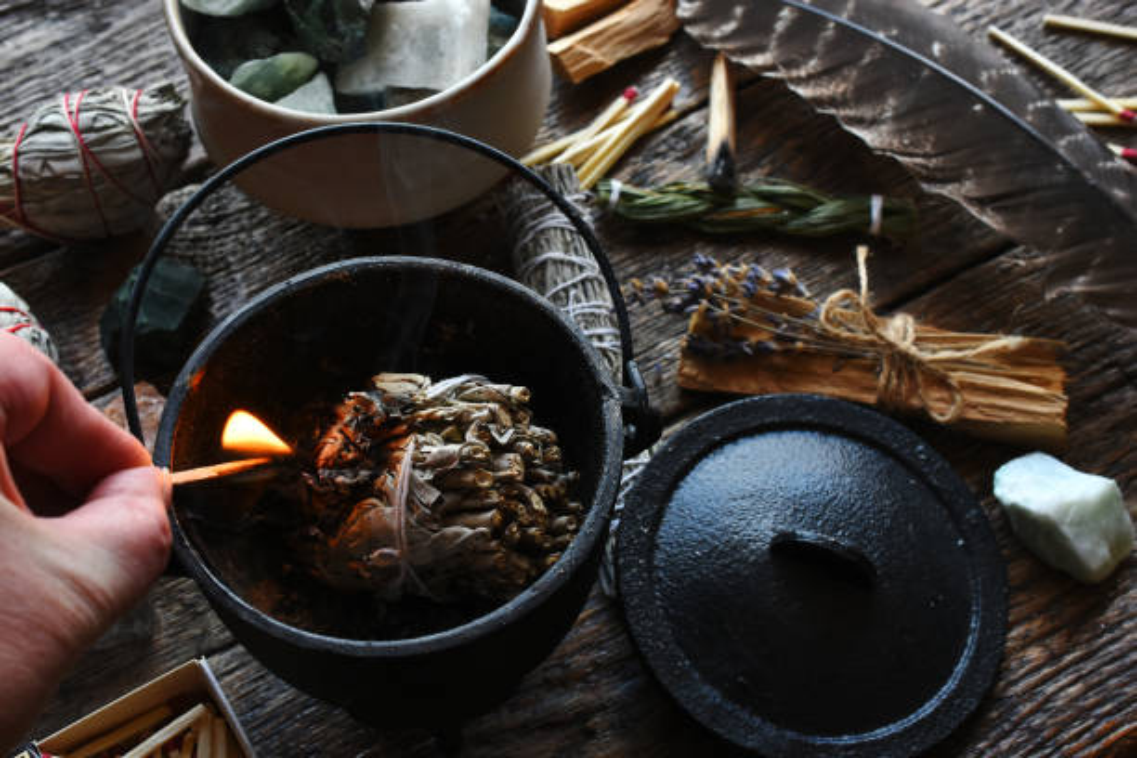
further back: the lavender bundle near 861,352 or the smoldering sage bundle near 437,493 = the lavender bundle
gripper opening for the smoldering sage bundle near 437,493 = 5.7 cm
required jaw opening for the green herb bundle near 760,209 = 1.7 cm
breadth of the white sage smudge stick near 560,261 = 2.4 cm
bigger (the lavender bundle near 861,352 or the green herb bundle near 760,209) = the lavender bundle
